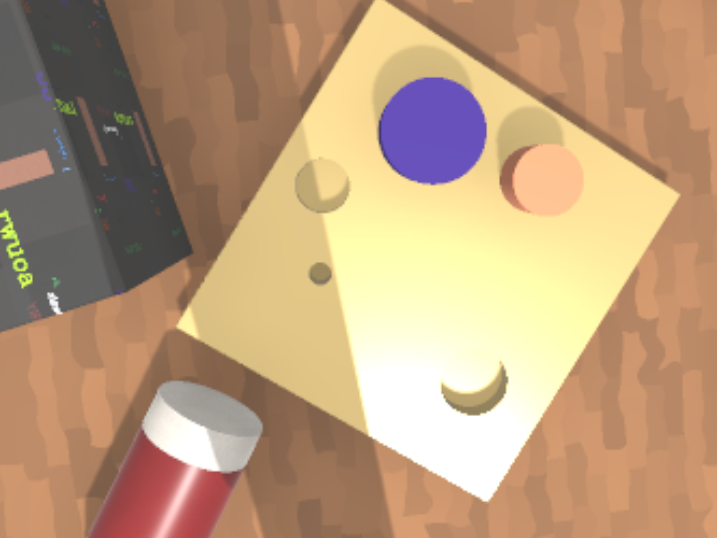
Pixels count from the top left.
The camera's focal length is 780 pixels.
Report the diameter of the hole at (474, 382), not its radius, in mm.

29

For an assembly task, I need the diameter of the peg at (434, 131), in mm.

40

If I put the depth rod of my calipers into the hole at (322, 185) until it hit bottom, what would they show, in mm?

8

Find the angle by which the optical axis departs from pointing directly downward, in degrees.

8

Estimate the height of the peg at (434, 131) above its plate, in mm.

23

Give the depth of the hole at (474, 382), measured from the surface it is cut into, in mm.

12

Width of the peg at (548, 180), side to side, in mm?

27

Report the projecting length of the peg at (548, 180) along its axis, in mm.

26

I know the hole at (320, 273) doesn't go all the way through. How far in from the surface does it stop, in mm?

14

